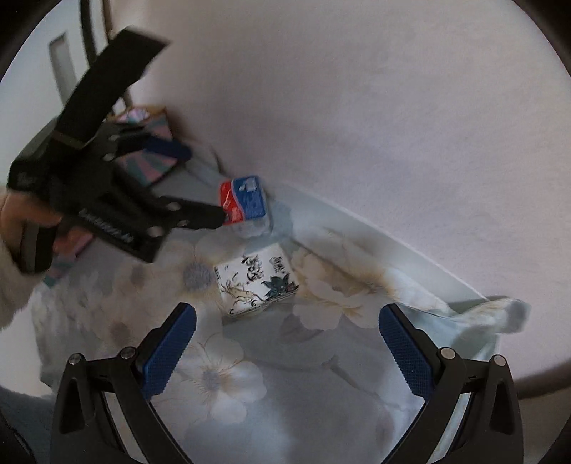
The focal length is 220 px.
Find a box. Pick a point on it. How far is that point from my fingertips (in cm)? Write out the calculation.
Where the fingertips would meet: at (289, 297), depth ≈ 12.9 cm
Box: at (244, 203), depth ≈ 21.0 cm
Forward = object depth − fingertip depth = 21.0 − 12.9 = 8.1 cm
Right of the fingertips ≈ -4.3 cm
Down from the fingertips ≈ -6.9 cm
Straight-line distance = √(forward² + right² + down²) = √(8.1² + (-4.3)² + (-6.9)²) = 11.5 cm
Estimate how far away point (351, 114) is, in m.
0.13
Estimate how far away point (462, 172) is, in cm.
10.0
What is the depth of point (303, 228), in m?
0.22
